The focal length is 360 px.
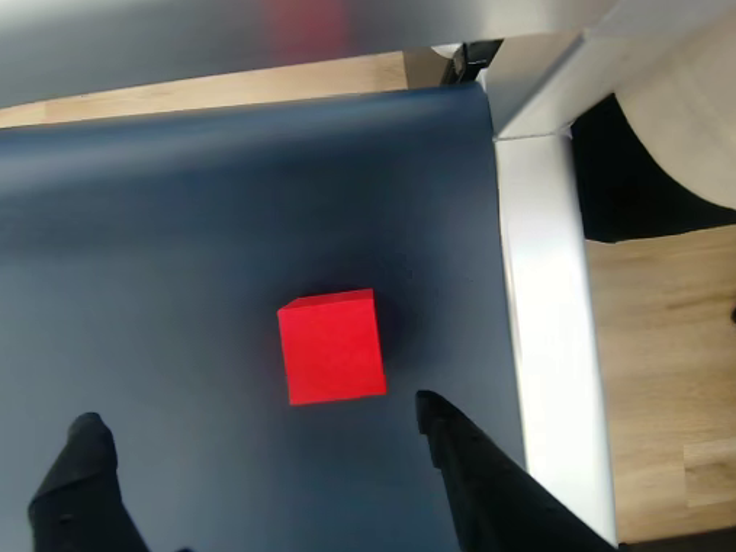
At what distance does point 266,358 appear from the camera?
0.163 m

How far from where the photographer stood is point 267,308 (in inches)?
6.38

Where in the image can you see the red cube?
[333,347]

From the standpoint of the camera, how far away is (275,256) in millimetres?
161

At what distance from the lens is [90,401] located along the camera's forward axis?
160mm
